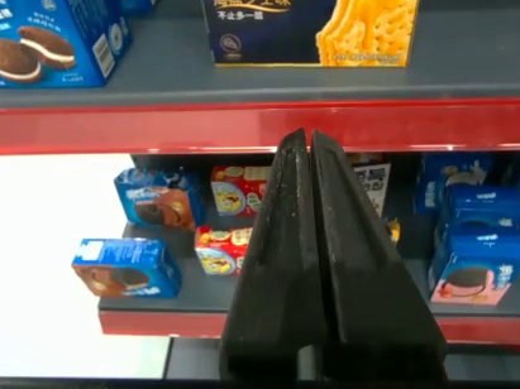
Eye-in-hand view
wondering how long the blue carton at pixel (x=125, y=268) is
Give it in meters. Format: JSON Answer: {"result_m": 0.145}
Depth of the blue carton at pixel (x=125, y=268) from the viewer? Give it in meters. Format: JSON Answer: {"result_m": 0.566}
